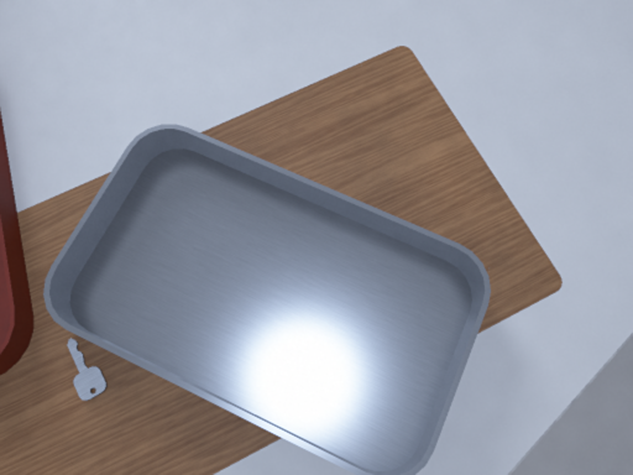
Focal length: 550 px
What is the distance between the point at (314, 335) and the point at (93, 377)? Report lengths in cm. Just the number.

14.8

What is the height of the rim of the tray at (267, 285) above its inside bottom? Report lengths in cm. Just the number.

3.0

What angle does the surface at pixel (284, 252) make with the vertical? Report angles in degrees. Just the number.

90

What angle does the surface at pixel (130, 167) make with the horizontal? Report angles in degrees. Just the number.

90

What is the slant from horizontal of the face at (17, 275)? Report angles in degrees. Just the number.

90

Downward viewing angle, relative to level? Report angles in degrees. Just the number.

72

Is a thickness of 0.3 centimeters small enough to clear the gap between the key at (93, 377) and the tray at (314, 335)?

yes

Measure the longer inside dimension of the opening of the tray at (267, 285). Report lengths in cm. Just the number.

25.6

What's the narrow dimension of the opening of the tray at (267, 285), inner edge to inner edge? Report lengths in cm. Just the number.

14.8

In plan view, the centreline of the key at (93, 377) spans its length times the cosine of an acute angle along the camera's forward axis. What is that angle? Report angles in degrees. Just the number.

30

